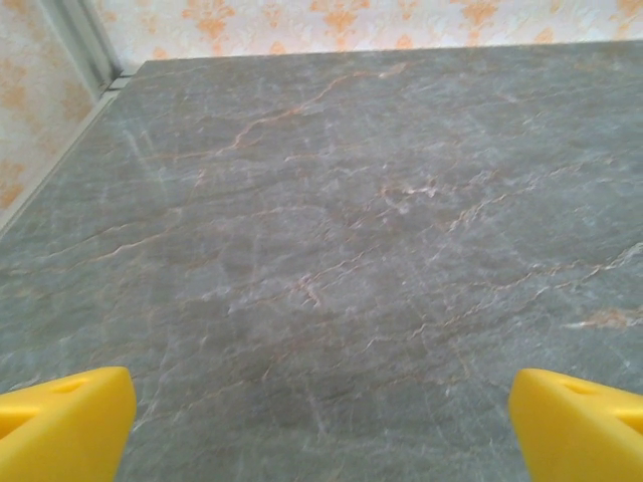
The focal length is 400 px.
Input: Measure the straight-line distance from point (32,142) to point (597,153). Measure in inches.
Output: 20.0 in
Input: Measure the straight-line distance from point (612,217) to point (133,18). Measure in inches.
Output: 19.7 in
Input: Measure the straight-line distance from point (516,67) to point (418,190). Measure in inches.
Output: 7.7 in
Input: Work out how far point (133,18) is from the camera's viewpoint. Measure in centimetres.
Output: 44.4 cm
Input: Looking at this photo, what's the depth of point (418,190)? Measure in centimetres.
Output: 26.9 cm
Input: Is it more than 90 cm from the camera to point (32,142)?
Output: No
